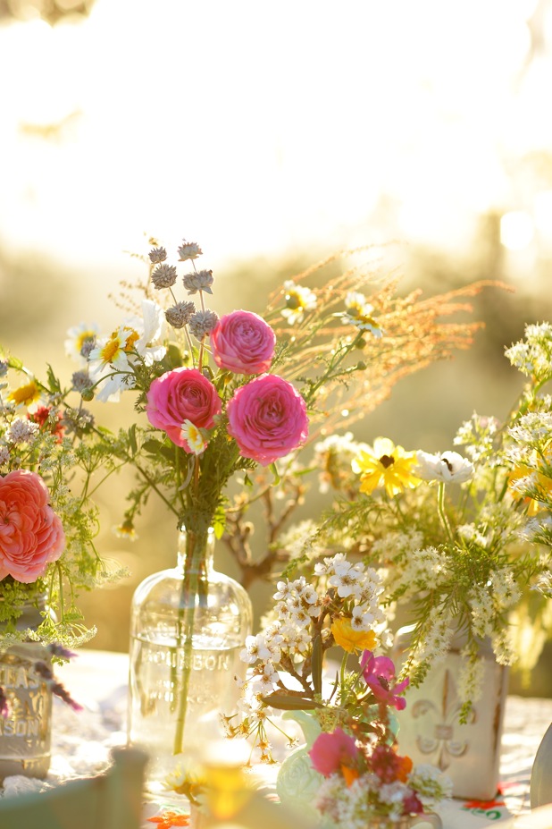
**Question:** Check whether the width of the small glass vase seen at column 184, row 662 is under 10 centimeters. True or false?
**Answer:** true

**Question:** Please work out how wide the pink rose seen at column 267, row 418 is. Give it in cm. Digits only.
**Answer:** 4.2

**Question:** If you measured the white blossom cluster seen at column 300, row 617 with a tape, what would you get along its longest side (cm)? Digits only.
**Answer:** 9.5

